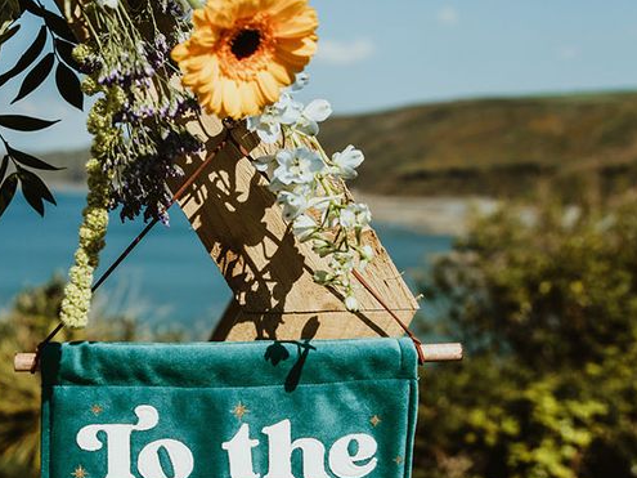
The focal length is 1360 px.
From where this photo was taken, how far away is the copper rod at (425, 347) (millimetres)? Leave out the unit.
935
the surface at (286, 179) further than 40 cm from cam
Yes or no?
yes
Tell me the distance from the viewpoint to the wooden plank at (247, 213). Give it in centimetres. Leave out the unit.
94.1
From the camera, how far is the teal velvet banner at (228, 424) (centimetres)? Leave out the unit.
90.9
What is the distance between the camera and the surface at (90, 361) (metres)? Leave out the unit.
0.902
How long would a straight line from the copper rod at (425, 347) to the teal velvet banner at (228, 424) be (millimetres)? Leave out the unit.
146
